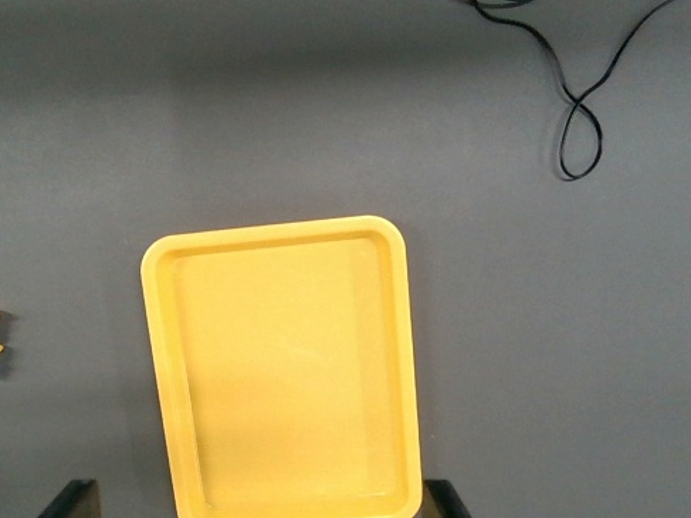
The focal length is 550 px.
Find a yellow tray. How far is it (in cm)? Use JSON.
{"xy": [280, 325], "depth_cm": 58.5}
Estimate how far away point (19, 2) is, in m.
0.545
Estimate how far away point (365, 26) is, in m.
0.537
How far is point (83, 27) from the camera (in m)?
0.547
